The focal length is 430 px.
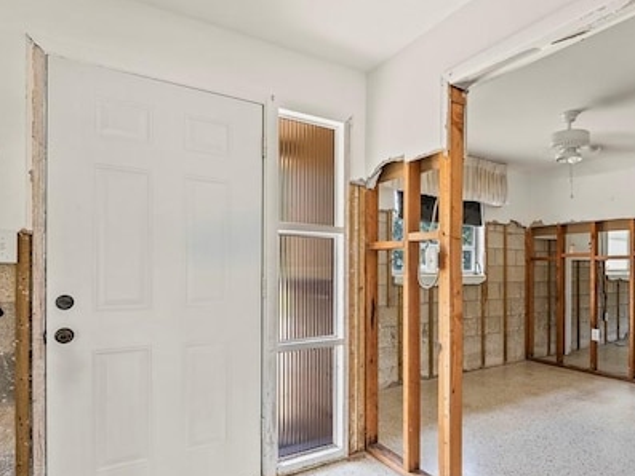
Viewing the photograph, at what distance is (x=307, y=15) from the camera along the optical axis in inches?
88.7

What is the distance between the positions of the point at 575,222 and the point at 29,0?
5317 millimetres

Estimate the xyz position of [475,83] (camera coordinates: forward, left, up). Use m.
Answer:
(2.09, -0.81, 0.77)

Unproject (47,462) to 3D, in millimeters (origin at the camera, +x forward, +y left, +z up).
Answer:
(1980, 1145, -977)

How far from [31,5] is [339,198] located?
5.50 feet

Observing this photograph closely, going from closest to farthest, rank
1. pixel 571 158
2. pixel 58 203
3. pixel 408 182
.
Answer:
pixel 58 203 < pixel 408 182 < pixel 571 158

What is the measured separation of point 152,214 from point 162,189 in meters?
0.13

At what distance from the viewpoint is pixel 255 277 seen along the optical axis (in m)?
2.42

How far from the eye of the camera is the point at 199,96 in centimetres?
236

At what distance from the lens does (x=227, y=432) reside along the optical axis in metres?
2.32

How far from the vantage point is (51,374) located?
6.62 feet

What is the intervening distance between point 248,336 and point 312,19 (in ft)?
5.60

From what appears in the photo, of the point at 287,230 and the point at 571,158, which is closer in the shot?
the point at 287,230

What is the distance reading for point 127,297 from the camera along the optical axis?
2.15 meters

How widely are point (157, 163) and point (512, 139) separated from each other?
11.0 ft

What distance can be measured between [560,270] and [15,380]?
17.1ft

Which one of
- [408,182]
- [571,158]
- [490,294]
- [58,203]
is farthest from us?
[490,294]

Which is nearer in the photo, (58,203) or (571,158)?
(58,203)

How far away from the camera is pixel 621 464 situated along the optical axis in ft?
7.74

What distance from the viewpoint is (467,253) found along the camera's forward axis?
16.5 ft

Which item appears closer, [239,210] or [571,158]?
[239,210]

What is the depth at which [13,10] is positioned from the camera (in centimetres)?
205

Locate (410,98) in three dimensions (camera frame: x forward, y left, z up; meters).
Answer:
(2.42, -0.54, 0.79)
